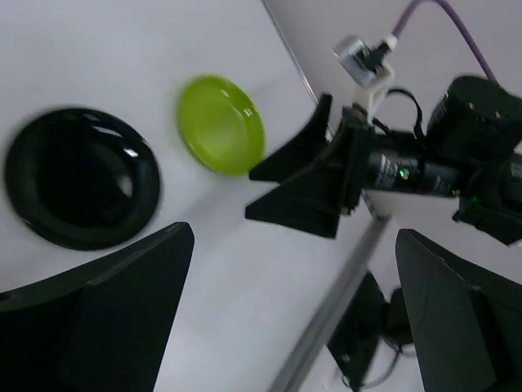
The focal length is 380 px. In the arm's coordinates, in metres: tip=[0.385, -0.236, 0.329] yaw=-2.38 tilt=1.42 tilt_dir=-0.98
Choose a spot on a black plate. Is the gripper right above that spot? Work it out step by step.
Black plate: pixel (82, 173)
Spot straight below the gripper: (42, 310)
Gap right in the image: about -0.006 m (as if seen from straight overhead; perspective puts the point's pixel right of the landing spot)
Gap up in the image: about 0.131 m
Image right, in the arm's axes = (cos(yaw), sin(yaw)) = (cos(-2.38), sin(-2.38)) = (-0.724, -0.690)
Image up, in the arm's axes = (-sin(yaw), cos(yaw)) = (0.690, -0.724)
Move = gap right * image right + gap up * image up = -0.006 * (-0.724, -0.690) + 0.131 * (0.690, -0.724) = (0.095, -0.091) m
Target = tip + move = (0.385, -0.236) + (0.095, -0.091) = (0.480, -0.327) m
Distance to move = sqrt(0.095^2 + (-0.091)^2) = 0.132 m
Lined up (within 0.02 m)? 0.132 >= 0.02, so no
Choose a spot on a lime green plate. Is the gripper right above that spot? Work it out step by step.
Lime green plate: pixel (221, 124)
Spot straight below the gripper: (42, 310)
Gap right in the image: about 0.148 m
Gap up in the image: about 0.279 m
Image right, in the arm's axes = (cos(yaw), sin(yaw)) = (cos(-2.38), sin(-2.38)) = (-0.724, -0.690)
Image up, in the arm's axes = (-sin(yaw), cos(yaw)) = (0.690, -0.724)
Move = gap right * image right + gap up * image up = 0.148 * (-0.724, -0.690) + 0.279 * (0.690, -0.724) = (0.085, -0.304) m
Target = tip + move = (0.385, -0.236) + (0.085, -0.304) = (0.470, -0.540) m
Distance to move = sqrt(0.085^2 + (-0.304)^2) = 0.316 m
Lined up (within 0.02 m)? 0.316 >= 0.02, so no
